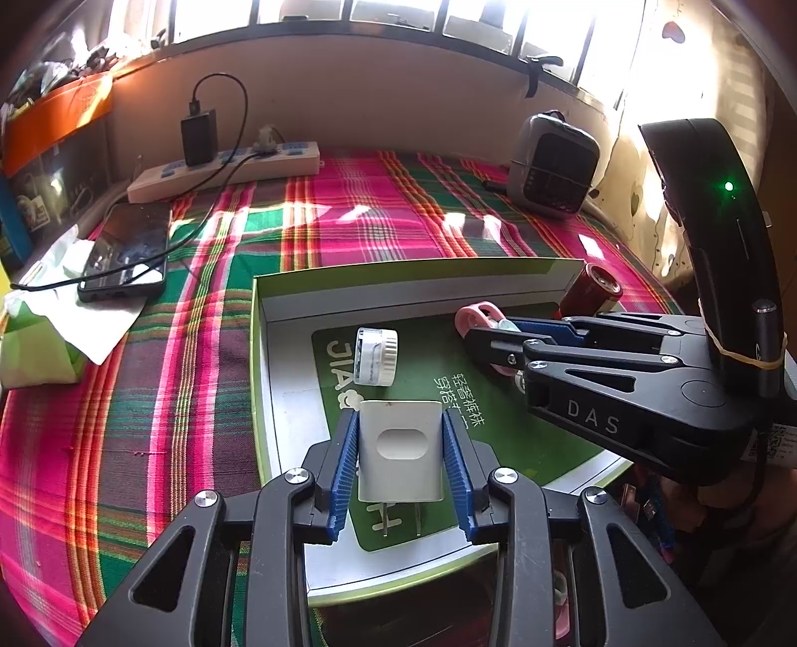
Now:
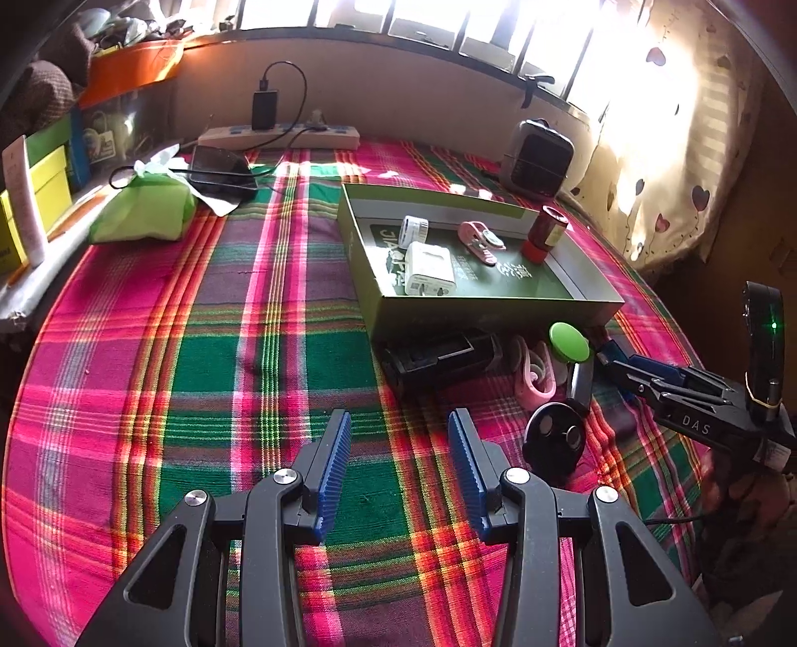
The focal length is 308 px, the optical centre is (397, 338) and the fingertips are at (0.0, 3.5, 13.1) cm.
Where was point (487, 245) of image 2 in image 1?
[503, 340]
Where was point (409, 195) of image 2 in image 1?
[373, 272]
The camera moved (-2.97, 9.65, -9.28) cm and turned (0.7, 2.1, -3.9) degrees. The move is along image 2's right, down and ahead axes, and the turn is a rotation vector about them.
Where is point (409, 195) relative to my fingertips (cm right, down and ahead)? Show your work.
In image 1: (373, 272)
Lens distortion: too large to triangulate
Depth by eye ≈ 26.0 cm
Right of the camera ≈ 1.1 cm
Down from the camera ≈ -13.1 cm
From the fingertips = (right, down, depth) − fingertips = (1.1, -13.1, 26.0) − (0.0, 3.5, 13.1) = (1.1, -16.6, 12.9) cm
Would closing now pinch that exact spot? no
